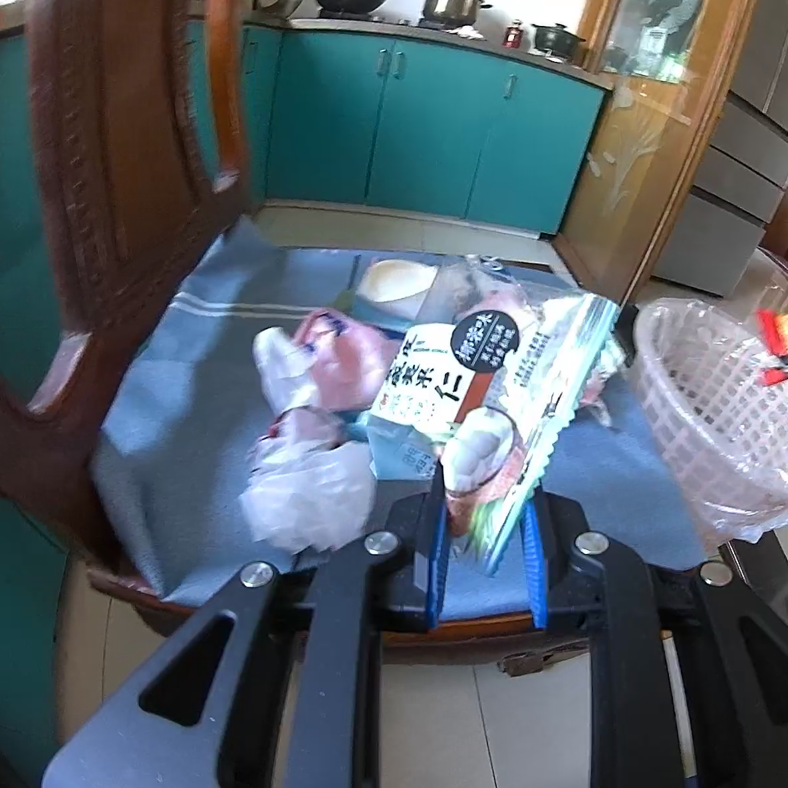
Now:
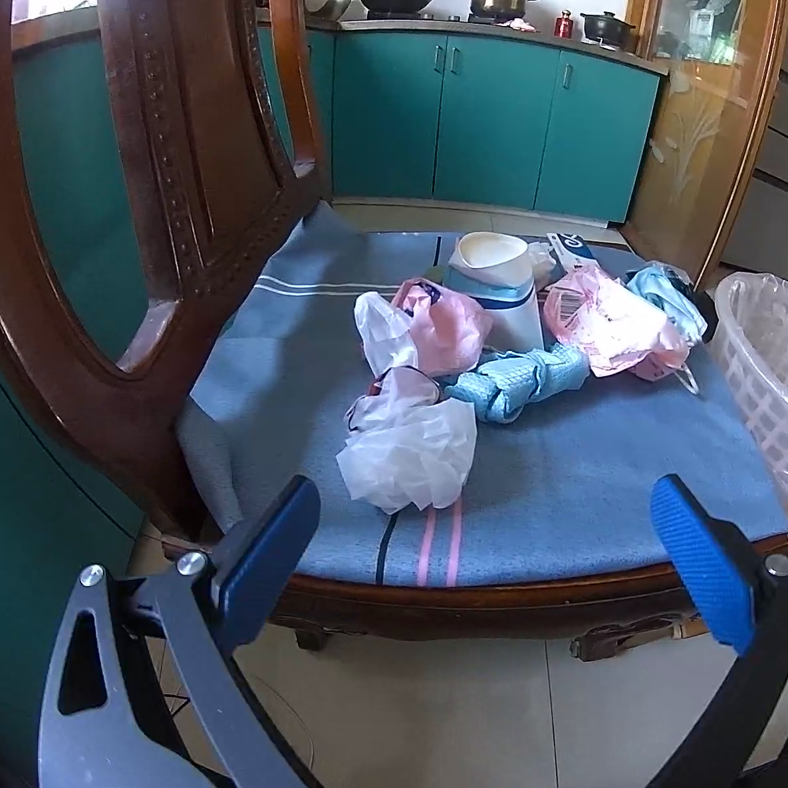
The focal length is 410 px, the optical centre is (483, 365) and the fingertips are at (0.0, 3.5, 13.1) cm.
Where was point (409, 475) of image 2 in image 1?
[307, 520]
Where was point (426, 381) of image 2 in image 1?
[325, 422]
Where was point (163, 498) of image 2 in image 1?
[81, 534]
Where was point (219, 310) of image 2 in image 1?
[129, 340]
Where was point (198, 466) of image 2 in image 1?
[111, 503]
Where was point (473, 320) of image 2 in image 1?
[378, 355]
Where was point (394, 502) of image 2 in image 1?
[295, 544]
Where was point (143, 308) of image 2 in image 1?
[57, 340]
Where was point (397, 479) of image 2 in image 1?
[297, 524]
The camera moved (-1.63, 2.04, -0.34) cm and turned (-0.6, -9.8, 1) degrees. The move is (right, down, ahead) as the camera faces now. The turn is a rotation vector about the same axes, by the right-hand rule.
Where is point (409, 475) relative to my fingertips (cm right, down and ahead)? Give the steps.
In image 1: (307, 520)
Lens distortion: too large to triangulate
Depth ≈ 18.7 cm
Right of the camera ≈ -3.5 cm
Down from the camera ≈ 5.2 cm
Offset = (right, down, depth) − fingertips = (-3.5, 5.2, 18.7) − (0.0, 3.5, 13.1) = (-3.5, 1.7, 5.6) cm
Between the fingers? no
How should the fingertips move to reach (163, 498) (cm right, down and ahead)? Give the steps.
In image 1: (81, 534)
Lens distortion: too large to triangulate
Depth ≈ 15.3 cm
Right of the camera ≈ -16.3 cm
Down from the camera ≈ 6.8 cm
Offset = (right, down, depth) − fingertips = (-16.3, 6.8, 15.3) − (0.0, 3.5, 13.1) = (-16.3, 3.3, 2.2) cm
Between the fingers? no
